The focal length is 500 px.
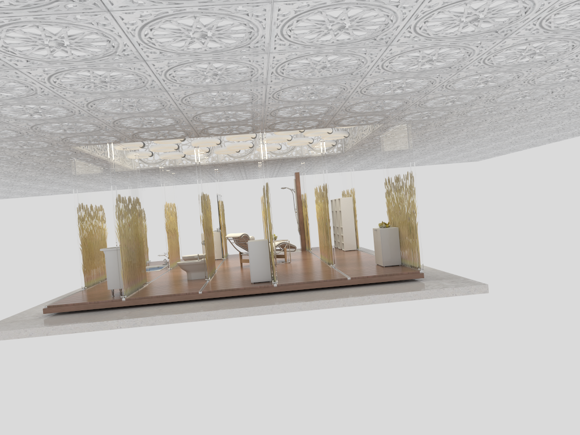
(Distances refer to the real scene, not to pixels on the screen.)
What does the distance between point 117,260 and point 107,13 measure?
5171 mm

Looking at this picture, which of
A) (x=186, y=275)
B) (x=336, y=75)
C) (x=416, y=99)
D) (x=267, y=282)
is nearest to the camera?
(x=336, y=75)

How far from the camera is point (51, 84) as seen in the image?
5.51m

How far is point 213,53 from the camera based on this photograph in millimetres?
4931

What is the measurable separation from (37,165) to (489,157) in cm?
1684

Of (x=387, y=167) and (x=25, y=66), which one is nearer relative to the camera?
(x=25, y=66)

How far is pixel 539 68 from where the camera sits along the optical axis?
6603 mm

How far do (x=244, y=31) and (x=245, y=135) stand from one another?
23.2 ft

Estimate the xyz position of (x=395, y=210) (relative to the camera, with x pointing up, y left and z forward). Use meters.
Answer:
(0.13, -2.04, 9.68)

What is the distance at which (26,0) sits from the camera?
3.52 metres

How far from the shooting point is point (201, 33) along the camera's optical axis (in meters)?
4.37

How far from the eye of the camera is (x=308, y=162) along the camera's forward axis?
16764 mm

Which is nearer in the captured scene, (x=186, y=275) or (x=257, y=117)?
(x=257, y=117)

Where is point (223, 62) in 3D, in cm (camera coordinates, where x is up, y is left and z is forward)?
(162, 70, 525)

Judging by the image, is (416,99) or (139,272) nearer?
(416,99)

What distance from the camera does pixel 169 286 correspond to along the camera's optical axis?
9381mm

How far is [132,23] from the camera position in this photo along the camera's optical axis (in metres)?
4.08

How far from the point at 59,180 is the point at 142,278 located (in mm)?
8080

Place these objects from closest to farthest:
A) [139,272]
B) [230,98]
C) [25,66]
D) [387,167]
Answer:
[25,66] < [230,98] < [139,272] < [387,167]

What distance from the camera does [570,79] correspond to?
295 inches

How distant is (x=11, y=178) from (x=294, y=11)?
12755 mm

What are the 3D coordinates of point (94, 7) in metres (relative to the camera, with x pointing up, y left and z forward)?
(1.54, 1.43, 3.68)

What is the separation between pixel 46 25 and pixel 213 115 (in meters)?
4.03
